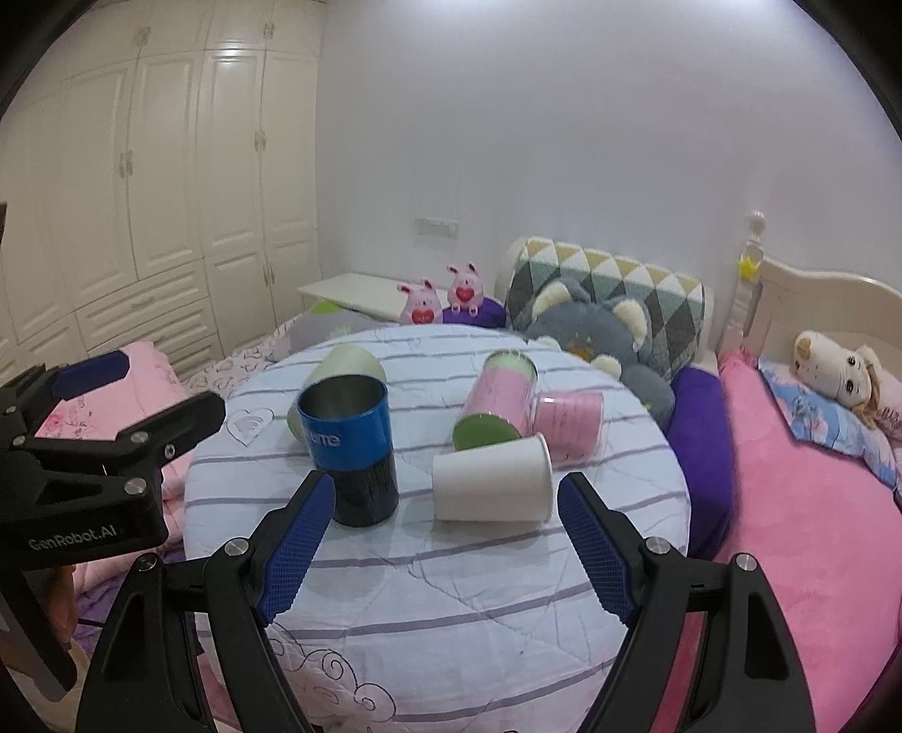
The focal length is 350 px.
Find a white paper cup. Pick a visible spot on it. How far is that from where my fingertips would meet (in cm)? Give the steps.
Where the fingertips would meet: pixel (448, 482), depth ≈ 12.9 cm
White paper cup: pixel (502, 482), depth ≈ 23.8 cm
Forward = object depth - fingertip depth = 23.8 - 12.9 = 10.9 cm
Right of the fingertips ≈ 3.9 cm
Down from the fingertips ≈ 3.1 cm
Straight-line distance = sqrt(forward^2 + right^2 + down^2) = sqrt(10.9^2 + 3.9^2 + 3.1^2) = 12.0 cm
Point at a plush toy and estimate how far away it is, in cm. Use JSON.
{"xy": [609, 334], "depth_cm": 88.1}
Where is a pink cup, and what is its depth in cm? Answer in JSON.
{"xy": [568, 418], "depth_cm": 32.0}
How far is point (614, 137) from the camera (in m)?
0.858
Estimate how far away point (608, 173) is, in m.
0.941
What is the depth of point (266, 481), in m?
0.290
